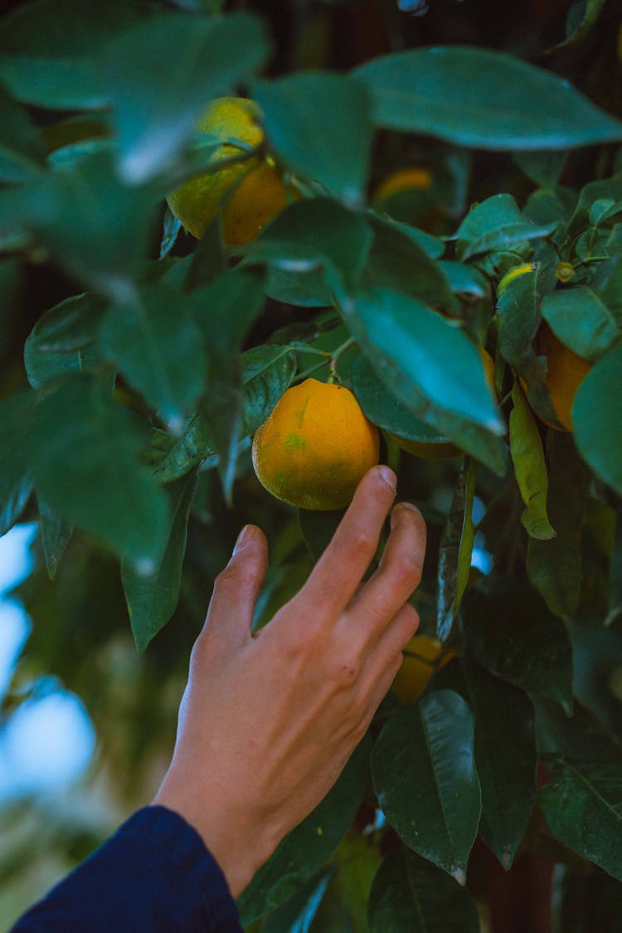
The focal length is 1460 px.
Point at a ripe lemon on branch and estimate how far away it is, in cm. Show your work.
Pixel: (234, 179)
Edges: (225, 243), (240, 97)
Size in the image = √((240 - 225)² + (243 - 97)²) = 147 px
Real size ≈ 6.6 cm
Distance = focal length · real size / size in the image = 1460 · 6.6 / 147 = 65.6 cm
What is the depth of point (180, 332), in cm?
50.0
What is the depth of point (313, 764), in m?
0.674
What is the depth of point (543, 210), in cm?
88.5
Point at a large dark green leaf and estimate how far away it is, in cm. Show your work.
Pixel: (498, 754)
Edges: (478, 664), (511, 866)
Size in the image = √((511 - 478)² + (866 - 664)²) = 205 px
Real size ≈ 11.2 cm
Distance = focal length · real size / size in the image = 1460 · 11.2 / 205 = 79.8 cm
